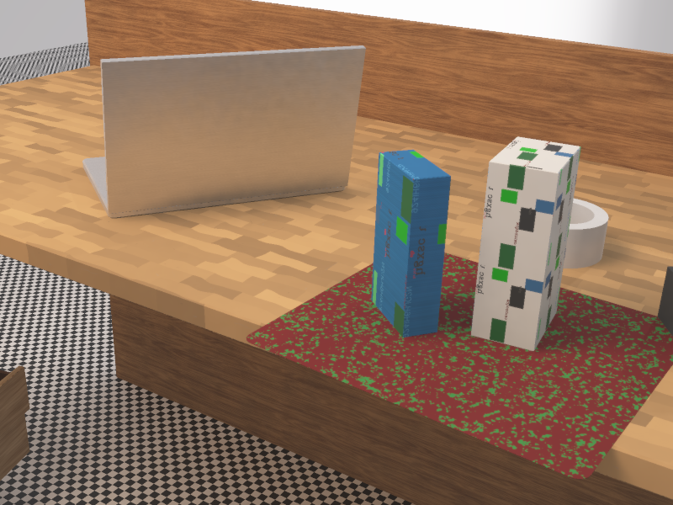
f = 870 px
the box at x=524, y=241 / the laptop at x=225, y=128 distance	44.5 cm
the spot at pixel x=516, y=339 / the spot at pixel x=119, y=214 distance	52.7 cm
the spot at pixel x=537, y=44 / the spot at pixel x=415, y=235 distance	67.4 cm
